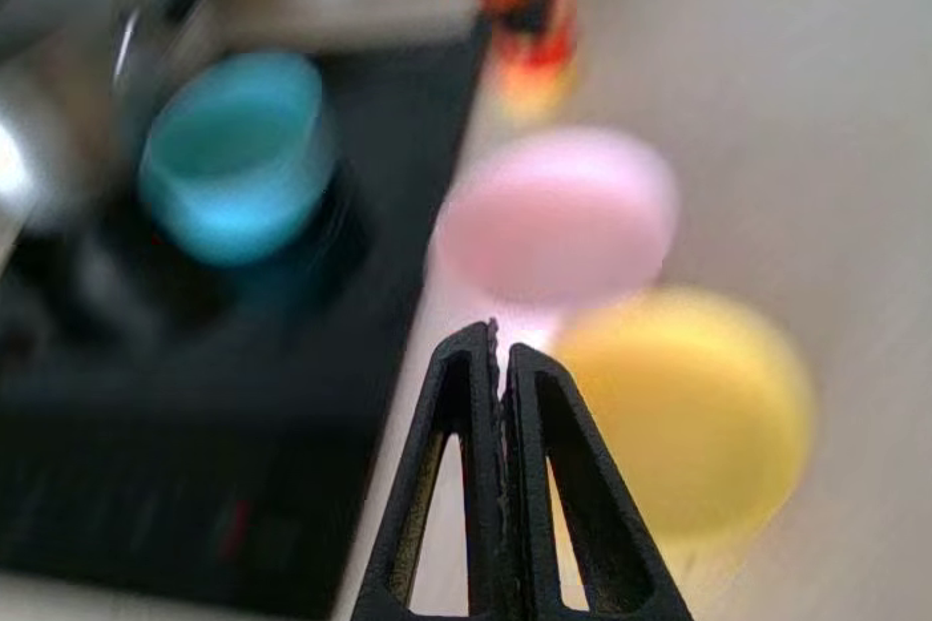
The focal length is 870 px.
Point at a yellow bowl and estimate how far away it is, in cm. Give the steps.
Position in the image: (681, 361)
Endpoints: (643, 294), (766, 521)
Size in the image = sqrt((766 - 643)^2 + (521 - 294)^2) = 258 px
Actual size ≈ 11.3 cm
Distance from the camera = focal length * actual size / size in the image = 870 * 11.3 / 258 = 38.1 cm
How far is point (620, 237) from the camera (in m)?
0.450
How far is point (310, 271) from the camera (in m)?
0.525
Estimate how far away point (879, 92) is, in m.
0.473
